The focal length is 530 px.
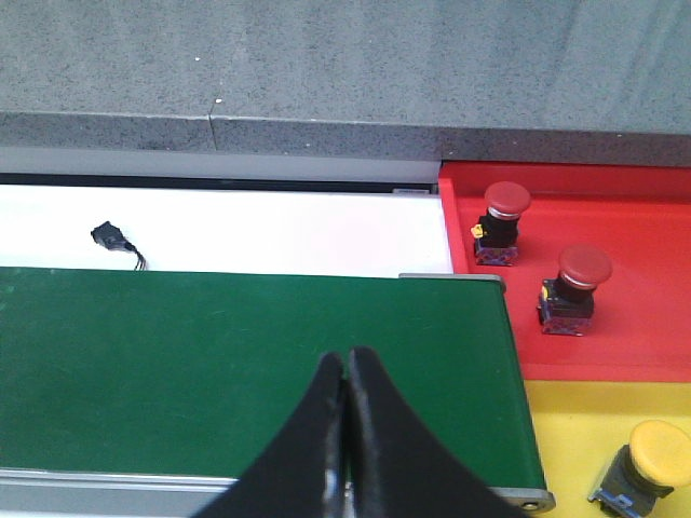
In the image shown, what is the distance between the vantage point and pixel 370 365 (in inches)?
4.08

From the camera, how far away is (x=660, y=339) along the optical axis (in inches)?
17.22

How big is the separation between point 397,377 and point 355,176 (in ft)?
0.880

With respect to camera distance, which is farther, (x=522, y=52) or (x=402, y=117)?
(x=522, y=52)

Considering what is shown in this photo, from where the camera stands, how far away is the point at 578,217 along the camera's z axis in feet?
1.764

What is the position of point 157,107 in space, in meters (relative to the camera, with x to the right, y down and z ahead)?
(-0.182, -0.133, 0.503)

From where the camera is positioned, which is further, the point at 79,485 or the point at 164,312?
the point at 164,312

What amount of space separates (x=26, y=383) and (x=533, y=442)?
31.3cm

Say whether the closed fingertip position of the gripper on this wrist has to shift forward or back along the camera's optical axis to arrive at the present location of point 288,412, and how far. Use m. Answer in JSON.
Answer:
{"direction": "forward", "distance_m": 0.207}

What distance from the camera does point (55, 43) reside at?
23.06 inches

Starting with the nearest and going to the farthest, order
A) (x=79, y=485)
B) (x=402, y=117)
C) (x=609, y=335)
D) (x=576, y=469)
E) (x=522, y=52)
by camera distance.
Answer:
(x=79, y=485), (x=576, y=469), (x=609, y=335), (x=402, y=117), (x=522, y=52)

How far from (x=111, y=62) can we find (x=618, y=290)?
547mm

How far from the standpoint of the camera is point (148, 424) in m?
0.318

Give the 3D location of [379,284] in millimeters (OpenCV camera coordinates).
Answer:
(22, 27, 390)

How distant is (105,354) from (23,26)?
47.1cm

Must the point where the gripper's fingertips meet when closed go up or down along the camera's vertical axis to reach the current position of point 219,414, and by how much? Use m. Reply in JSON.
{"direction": "down", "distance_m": 0.070}

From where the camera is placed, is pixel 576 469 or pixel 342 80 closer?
pixel 576 469

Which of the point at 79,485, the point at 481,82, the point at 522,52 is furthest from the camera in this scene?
the point at 522,52

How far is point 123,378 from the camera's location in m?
0.339

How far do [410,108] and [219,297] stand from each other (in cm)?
26.1

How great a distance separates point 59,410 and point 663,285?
19.14 inches

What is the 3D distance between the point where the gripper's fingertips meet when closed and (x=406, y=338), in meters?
0.247

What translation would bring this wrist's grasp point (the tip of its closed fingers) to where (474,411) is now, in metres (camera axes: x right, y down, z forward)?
(0.076, 0.068, 0.207)

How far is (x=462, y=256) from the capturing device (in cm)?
46.7

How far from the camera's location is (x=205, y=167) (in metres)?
0.554

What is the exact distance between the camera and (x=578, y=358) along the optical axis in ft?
1.388

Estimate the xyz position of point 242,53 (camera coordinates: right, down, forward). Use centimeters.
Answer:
(-11.6, -21.1, 57.8)
